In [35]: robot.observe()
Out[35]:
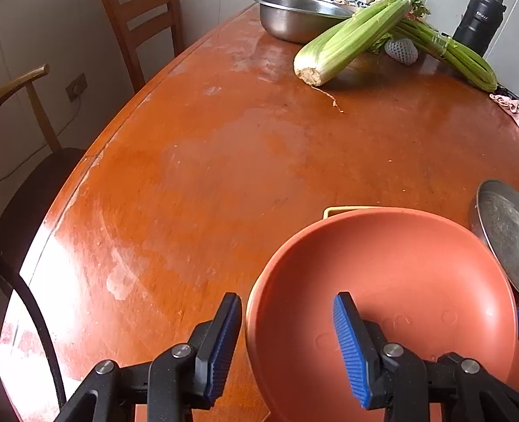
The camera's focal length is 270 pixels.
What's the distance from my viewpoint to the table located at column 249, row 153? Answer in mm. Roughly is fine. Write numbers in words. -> one hundred ninety-nine millimetres
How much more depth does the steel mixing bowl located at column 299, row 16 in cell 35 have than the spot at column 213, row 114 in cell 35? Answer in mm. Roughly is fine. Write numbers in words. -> seventy-three millimetres
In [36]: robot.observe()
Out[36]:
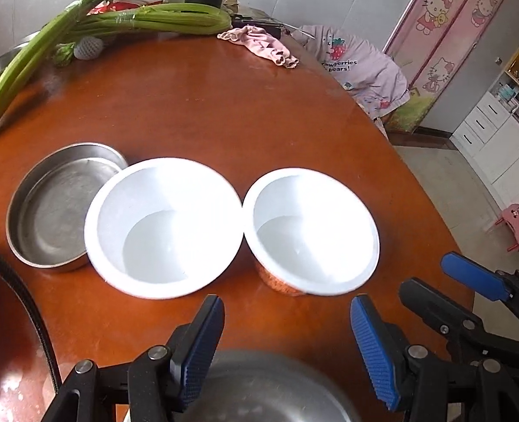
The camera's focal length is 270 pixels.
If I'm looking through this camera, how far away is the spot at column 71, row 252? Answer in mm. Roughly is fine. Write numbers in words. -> one hundred eighty-two millimetres
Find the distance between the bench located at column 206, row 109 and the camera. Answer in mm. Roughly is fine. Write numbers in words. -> three hundred thirty millimetres
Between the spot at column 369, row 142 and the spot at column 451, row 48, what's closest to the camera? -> the spot at column 369, row 142
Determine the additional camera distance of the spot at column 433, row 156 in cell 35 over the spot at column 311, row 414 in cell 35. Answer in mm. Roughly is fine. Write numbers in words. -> one hundred thirty-five millimetres
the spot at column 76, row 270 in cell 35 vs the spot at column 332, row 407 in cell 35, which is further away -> the spot at column 76, row 270 in cell 35
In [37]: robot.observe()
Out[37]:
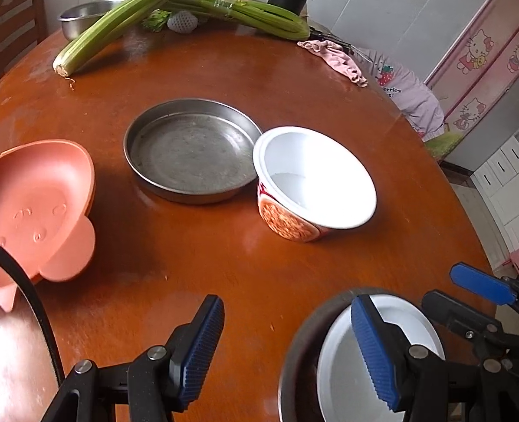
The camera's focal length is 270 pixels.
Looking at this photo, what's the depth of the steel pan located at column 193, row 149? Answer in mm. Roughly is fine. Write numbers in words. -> two hundred fifty-three millimetres
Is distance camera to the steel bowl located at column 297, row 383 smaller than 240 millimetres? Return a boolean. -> true
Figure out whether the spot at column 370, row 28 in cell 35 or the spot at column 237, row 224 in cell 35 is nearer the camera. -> the spot at column 237, row 224 in cell 35
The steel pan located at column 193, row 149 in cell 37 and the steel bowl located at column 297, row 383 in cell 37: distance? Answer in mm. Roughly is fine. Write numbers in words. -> two hundred nineteen millimetres
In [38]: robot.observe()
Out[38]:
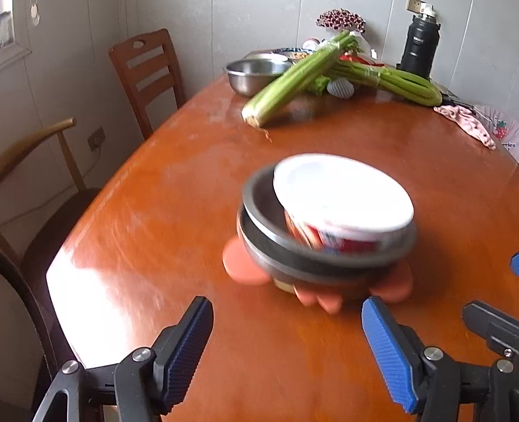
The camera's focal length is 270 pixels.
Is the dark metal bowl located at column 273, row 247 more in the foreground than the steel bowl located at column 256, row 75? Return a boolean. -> true
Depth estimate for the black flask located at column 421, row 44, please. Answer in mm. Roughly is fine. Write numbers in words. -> five hundred fifty-seven millimetres
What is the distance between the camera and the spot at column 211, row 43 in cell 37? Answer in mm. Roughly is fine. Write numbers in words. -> four hundred thirty-four millimetres
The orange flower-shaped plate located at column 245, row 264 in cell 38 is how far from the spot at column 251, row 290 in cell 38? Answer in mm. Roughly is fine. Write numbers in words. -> thirty-five millimetres
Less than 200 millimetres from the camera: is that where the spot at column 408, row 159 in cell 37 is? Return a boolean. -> false
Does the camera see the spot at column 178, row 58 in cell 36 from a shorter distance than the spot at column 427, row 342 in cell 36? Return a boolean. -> false
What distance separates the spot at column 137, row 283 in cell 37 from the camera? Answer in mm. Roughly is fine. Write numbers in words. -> one hundred sixty-six millimetres
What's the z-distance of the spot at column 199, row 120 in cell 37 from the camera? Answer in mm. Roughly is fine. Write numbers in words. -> two hundred seventy-eight millimetres
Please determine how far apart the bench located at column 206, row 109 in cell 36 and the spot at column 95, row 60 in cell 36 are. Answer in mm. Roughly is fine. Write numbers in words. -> two hundred ninety-seven millimetres
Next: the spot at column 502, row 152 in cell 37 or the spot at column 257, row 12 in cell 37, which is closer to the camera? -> the spot at column 257, row 12 in cell 37
